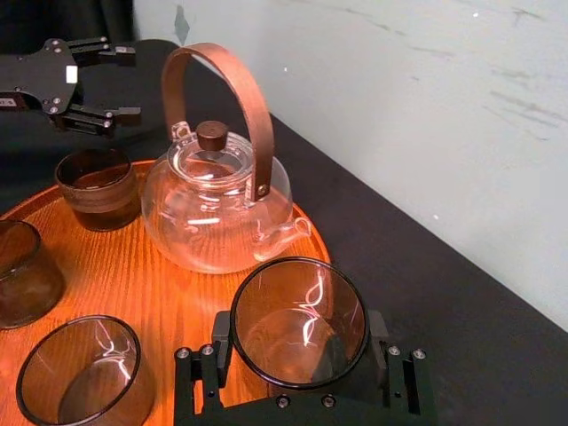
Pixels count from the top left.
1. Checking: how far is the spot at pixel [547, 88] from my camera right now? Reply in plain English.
The range from the camera to the spot at pixel [547, 88] is 26.2 cm.
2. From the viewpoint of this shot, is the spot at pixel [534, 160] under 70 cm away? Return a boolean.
True
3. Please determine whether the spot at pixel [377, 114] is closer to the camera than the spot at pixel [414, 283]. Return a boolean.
False
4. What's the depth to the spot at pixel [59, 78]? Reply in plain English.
From where the picture was taken, the spot at pixel [59, 78] is about 31.2 cm away.
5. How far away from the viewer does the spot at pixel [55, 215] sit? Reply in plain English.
The depth of the spot at pixel [55, 215] is 37.0 cm.
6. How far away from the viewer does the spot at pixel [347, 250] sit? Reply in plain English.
The depth of the spot at pixel [347, 250] is 36.8 cm.
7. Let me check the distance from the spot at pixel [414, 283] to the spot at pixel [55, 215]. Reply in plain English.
The estimated distance from the spot at pixel [55, 215] to the spot at pixel [414, 283] is 37.9 cm.
